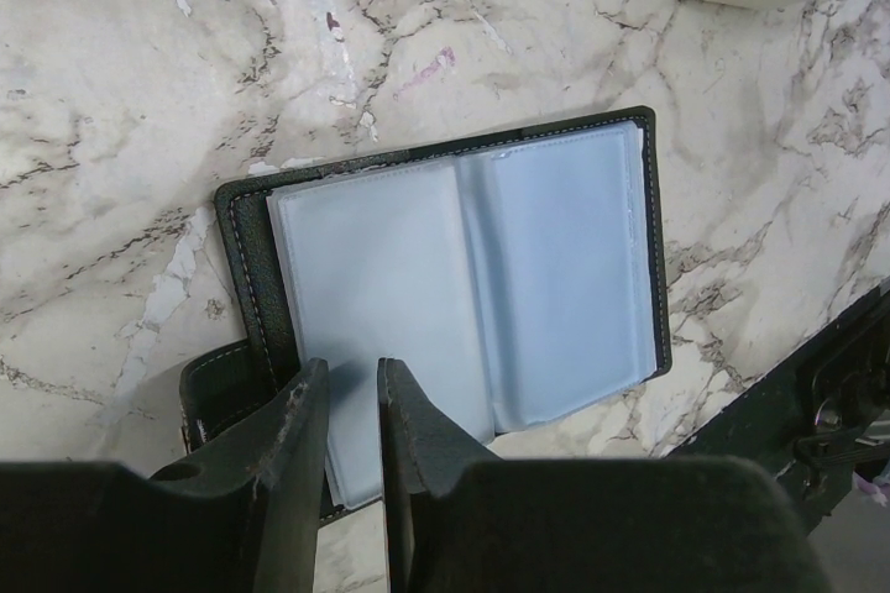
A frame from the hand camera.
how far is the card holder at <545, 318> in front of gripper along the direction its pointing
approx. 3.2 cm
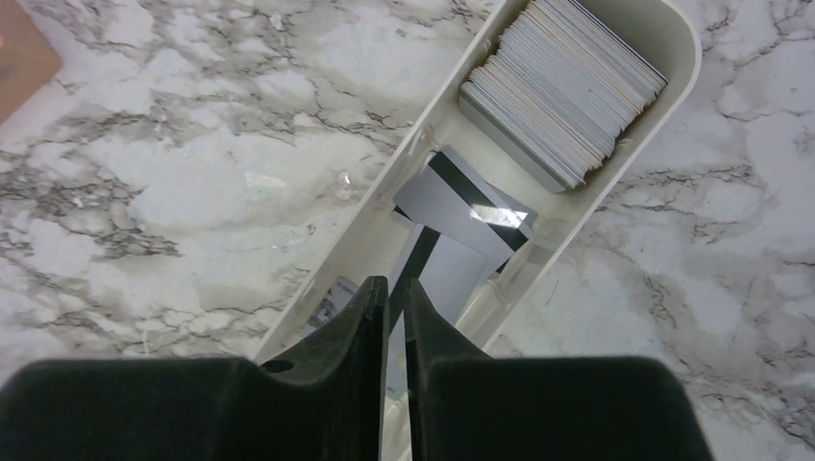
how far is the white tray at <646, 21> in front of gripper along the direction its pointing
approx. 14.1 cm
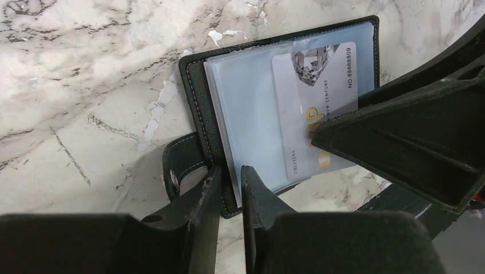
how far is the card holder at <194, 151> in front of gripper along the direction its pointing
approx. 0.6 cm
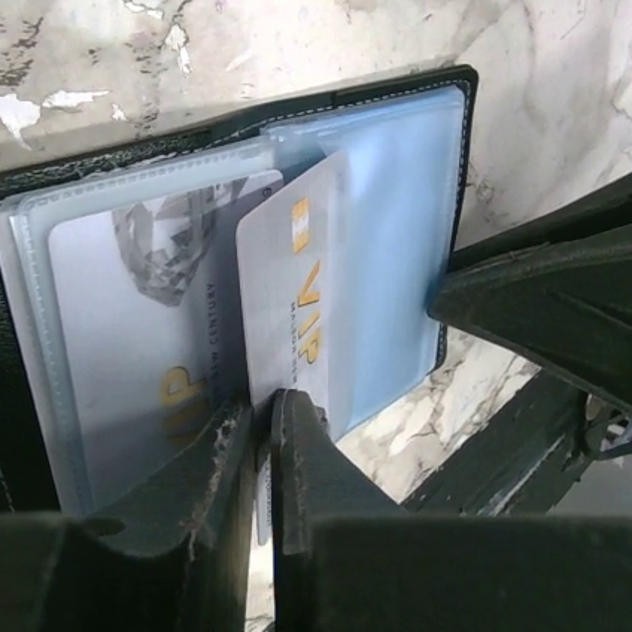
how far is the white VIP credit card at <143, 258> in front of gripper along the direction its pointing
approx. 0.6 cm
